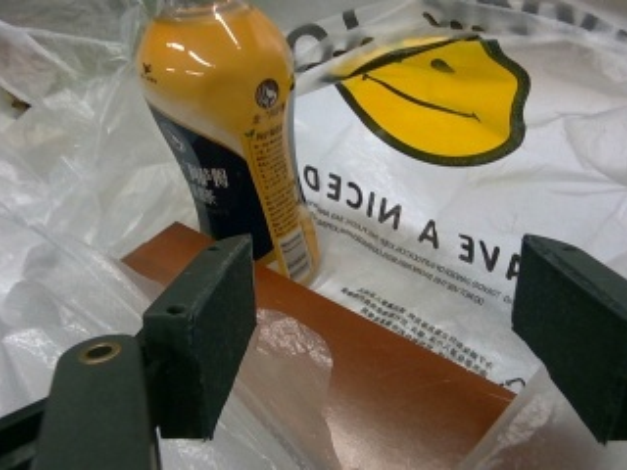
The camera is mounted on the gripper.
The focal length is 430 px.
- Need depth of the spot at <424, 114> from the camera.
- 211 mm
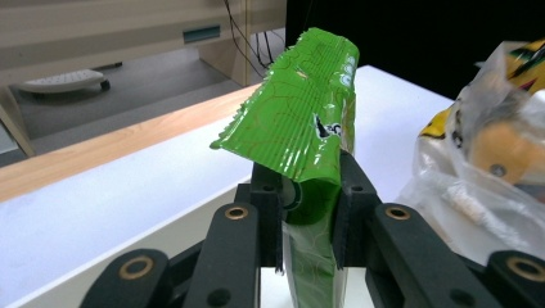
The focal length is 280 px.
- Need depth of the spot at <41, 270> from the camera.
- 245 mm
